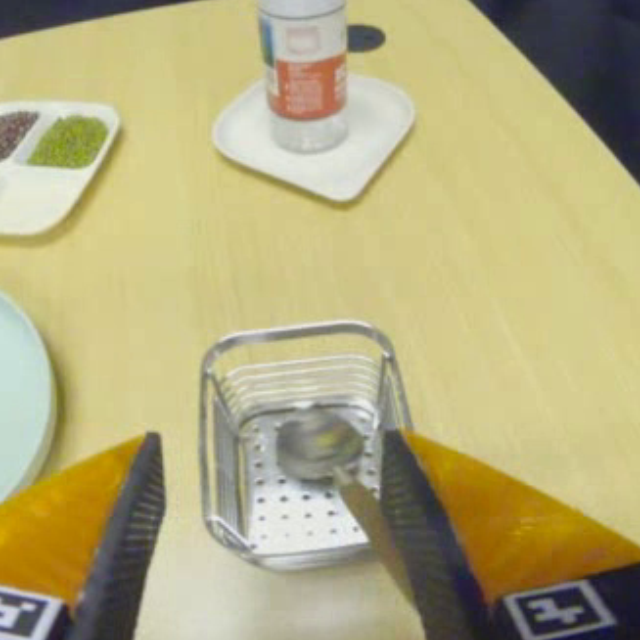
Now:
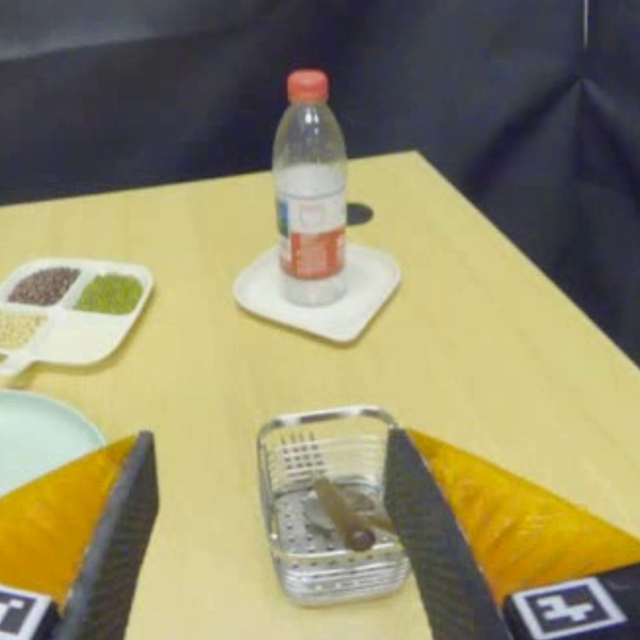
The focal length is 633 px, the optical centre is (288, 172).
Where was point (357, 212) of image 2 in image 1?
[363, 36]
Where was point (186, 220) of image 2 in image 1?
[164, 49]
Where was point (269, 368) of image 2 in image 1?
[249, 234]
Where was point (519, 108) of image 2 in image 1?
out of view
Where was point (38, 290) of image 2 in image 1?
out of view
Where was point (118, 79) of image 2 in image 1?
out of view
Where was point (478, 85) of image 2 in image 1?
out of view
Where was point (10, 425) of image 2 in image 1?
out of view
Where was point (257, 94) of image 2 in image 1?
out of view
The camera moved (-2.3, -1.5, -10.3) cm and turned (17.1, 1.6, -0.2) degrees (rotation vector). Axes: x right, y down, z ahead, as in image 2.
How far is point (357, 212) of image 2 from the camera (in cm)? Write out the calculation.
In image 1: (363, 36)
Lens distortion: too large to triangulate
Estimated depth: about 72.4 cm
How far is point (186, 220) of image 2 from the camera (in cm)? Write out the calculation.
In image 1: (164, 49)
Lens distortion: too large to triangulate
Estimated depth: about 74.4 cm
